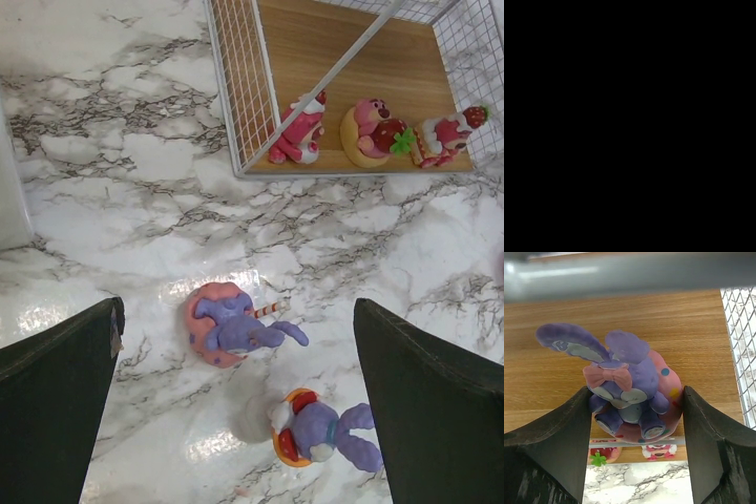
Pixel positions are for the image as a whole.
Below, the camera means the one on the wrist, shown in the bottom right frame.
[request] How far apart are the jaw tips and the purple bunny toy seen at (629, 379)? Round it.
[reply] 4 centimetres.
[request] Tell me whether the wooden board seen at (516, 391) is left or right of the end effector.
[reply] Left.
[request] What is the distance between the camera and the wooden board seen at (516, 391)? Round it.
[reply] 19 centimetres.
